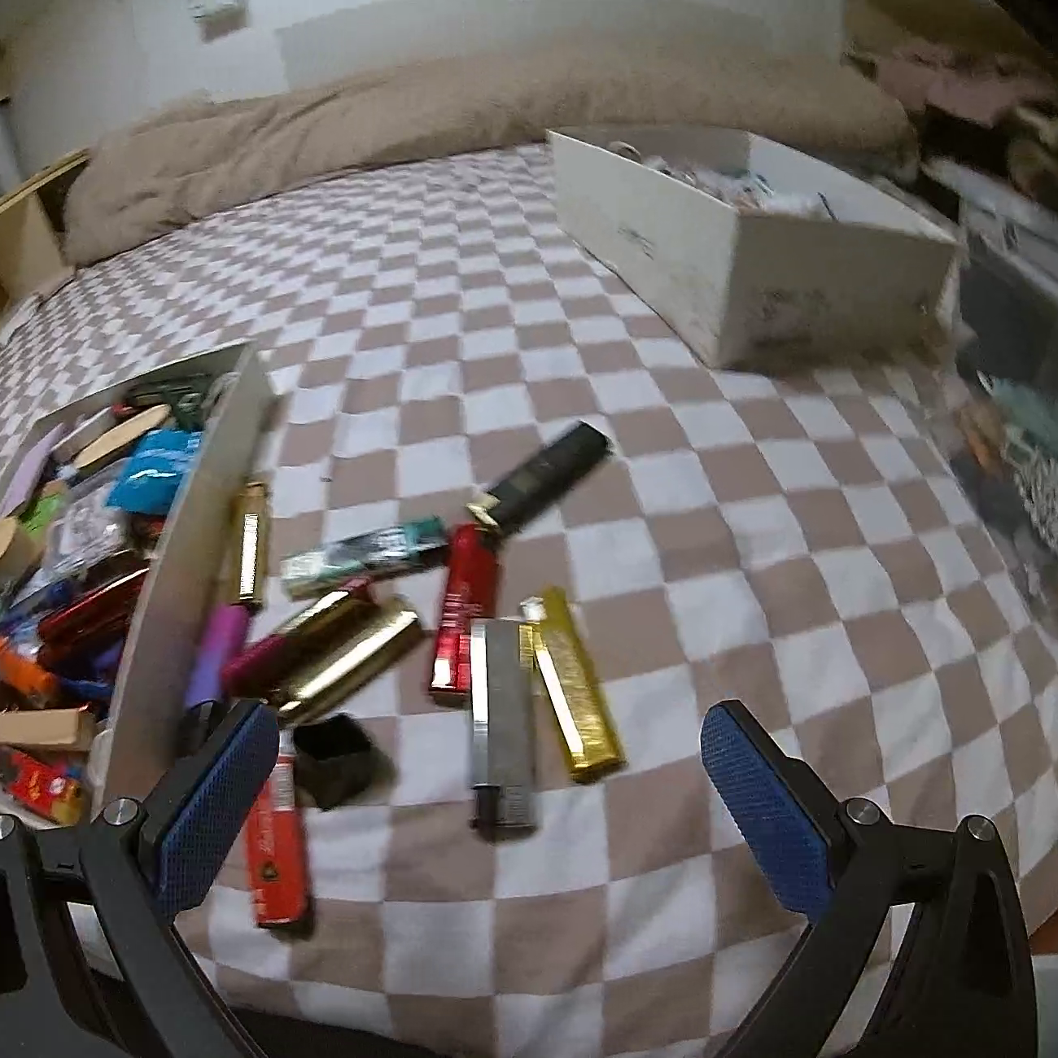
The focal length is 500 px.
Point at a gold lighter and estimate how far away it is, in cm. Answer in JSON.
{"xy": [589, 736], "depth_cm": 16.6}
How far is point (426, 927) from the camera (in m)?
0.14
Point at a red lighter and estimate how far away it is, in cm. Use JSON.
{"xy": [471, 560], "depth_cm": 21.8}
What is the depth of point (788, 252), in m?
0.22
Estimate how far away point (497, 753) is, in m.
0.17
